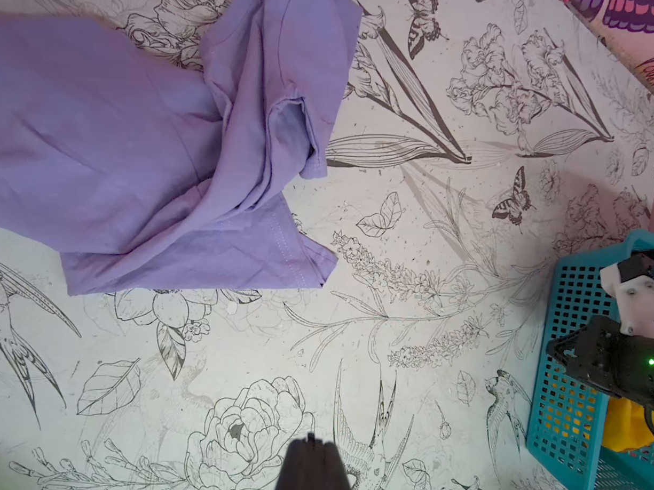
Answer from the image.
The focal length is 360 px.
Along the optical axis, point (338, 384) is offset behind point (70, 150) by 13.3cm.
Going straight from point (611, 169) to point (466, 337) covers 39.4cm.
The camera sees point (611, 169) at a depth of 61.6cm.
The camera is separated from point (563, 21) by 55.7cm.
